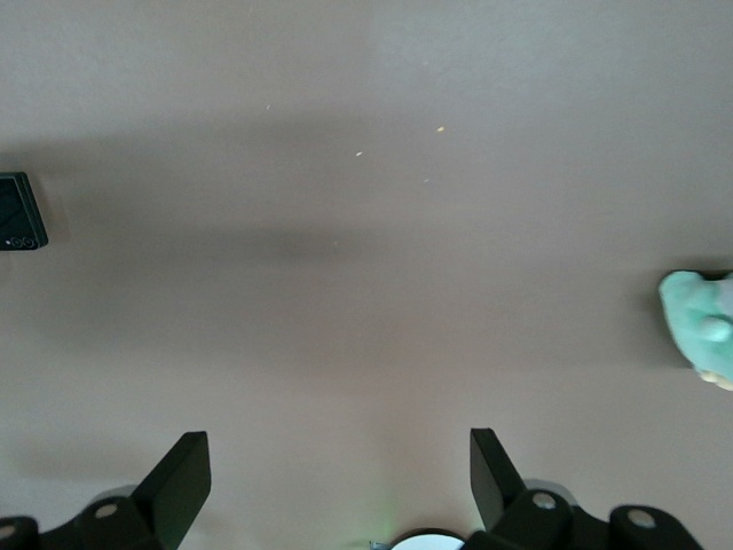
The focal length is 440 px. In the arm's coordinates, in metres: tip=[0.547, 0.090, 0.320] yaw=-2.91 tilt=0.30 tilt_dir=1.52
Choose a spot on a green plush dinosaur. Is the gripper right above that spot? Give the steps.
Green plush dinosaur: at (699, 304)
Going straight down, the gripper lands at: (381, 213)
Offset right in the image: about 0.307 m
Offset up in the image: about -0.071 m
Image right, in the arm's axes = (cos(yaw), sin(yaw)) = (cos(-2.91), sin(-2.91)) = (-0.973, -0.230)
Image up, in the arm's axes = (-sin(yaw), cos(yaw)) = (0.230, -0.973)
Move = offset right * image right + offset up * image up = 0.307 * (-0.973, -0.230) + (-0.071) * (0.230, -0.973) = (-0.315, -0.002) m
Goal = tip + move = (0.547, 0.090) + (-0.315, -0.002) = (0.232, 0.088) m
Distance to move = sqrt((-0.315)^2 + (-0.002)^2) = 0.315 m
Lined up (within 0.02 m)? 0.315 >= 0.02, so no
